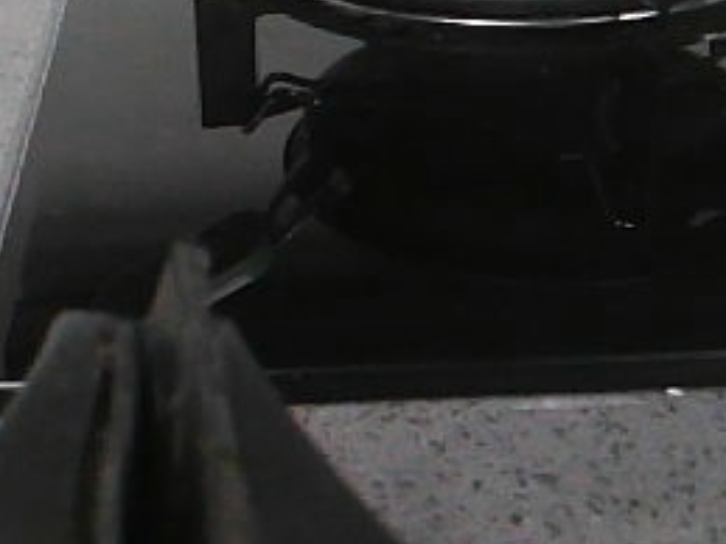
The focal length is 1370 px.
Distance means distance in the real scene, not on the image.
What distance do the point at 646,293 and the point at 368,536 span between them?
7.77 inches

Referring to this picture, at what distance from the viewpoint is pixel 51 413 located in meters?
0.101

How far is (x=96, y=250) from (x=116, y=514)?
0.675 feet

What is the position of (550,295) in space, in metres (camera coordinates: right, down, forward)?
(0.036, 0.004, 0.276)

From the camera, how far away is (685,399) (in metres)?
0.256

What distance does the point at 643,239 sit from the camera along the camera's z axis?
0.294 metres

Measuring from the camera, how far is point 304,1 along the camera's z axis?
414 millimetres

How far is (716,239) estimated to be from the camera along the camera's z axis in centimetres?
29.4

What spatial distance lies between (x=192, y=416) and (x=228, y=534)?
18mm

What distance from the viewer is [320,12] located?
409 mm

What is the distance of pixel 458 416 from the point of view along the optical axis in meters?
0.251

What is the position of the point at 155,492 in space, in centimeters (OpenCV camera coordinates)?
(-1.6, 1.7, 11.0)

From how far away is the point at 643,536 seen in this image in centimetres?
22.7

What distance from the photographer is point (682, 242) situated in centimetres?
29.3

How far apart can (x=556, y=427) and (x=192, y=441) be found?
15.6 cm

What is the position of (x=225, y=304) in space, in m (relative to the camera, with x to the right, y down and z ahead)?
(-0.027, 0.007, 0.276)
